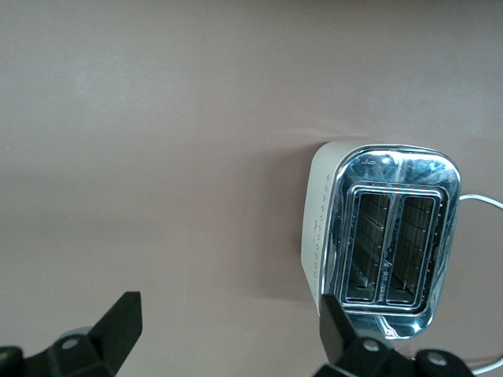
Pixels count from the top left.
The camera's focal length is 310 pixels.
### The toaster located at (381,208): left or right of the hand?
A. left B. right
B

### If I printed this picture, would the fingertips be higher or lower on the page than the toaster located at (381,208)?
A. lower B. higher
A

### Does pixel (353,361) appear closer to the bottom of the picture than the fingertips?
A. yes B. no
A

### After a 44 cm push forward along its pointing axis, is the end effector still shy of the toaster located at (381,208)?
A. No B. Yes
A

